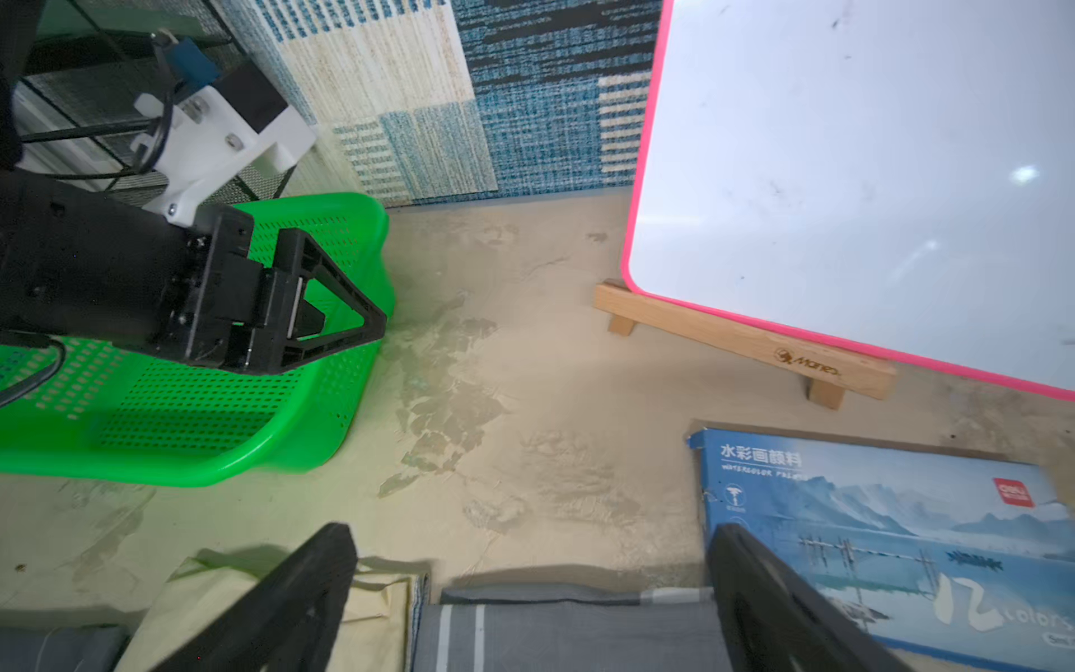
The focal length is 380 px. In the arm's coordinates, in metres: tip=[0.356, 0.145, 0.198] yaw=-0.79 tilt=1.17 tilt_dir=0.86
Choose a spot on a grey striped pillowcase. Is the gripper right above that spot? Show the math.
Grey striped pillowcase: at (570, 634)
Spot straight below the gripper: (584, 621)
Offset right in the image ≈ -0.008 m
Offset up in the image ≈ -0.006 m
Image right, in the arm's axes = (cos(yaw), sin(yaw)) = (cos(-0.79), sin(-0.79)) = (0.704, -0.710)
Image up, in the arm's axes = (-sin(yaw), cos(yaw)) = (0.710, 0.704)
Move = offset right × image right + offset up × image up = -0.008 × (0.704, -0.710) + (-0.006) × (0.710, 0.704) = (-0.010, 0.001) m
Target = tip + move = (0.356, 0.145) + (-0.010, 0.001) = (0.346, 0.146) m
Distance to move = √((-0.010)² + 0.001²) = 0.010 m
Lined up (within 0.02 m)? 0.010 < 0.02, so yes
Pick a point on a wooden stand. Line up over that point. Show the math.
Wooden stand: at (745, 343)
Spot straight below the gripper: (584, 621)
Offset right in the image ≈ 0.126 m
Offset up in the image ≈ 0.140 m
Image right, in the arm's axes = (cos(yaw), sin(yaw)) = (cos(-0.79), sin(-0.79)) = (0.704, -0.710)
Image up, in the arm's axes = (-sin(yaw), cos(yaw)) = (0.710, 0.704)
Move = offset right × image right + offset up × image up = 0.126 × (0.704, -0.710) + 0.140 × (0.710, 0.704) = (0.188, 0.009) m
Target = tip + move = (0.356, 0.145) + (0.188, 0.009) = (0.544, 0.154) m
Distance to move = √(0.188² + 0.009²) = 0.188 m
Lined up before moving (within 0.02 m)? 0.188 ≥ 0.02, so no
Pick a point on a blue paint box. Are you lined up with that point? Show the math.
Blue paint box: at (872, 524)
Spot straight below the gripper: (584, 621)
Offset right in the image ≈ 0.171 m
Offset up in the image ≈ 0.040 m
Image right, in the arm's axes = (cos(yaw), sin(yaw)) = (cos(-0.79), sin(-0.79)) = (0.704, -0.710)
Image up, in the arm's axes = (-sin(yaw), cos(yaw)) = (0.710, 0.704)
Move = offset right × image right + offset up × image up = 0.171 × (0.704, -0.710) + 0.040 × (0.710, 0.704) = (0.149, -0.093) m
Target = tip + move = (0.356, 0.145) + (0.149, -0.093) = (0.505, 0.052) m
Distance to move = √(0.149² + (-0.093)²) = 0.176 m
Lined up (within 0.02 m)? 0.176 ≥ 0.02, so no
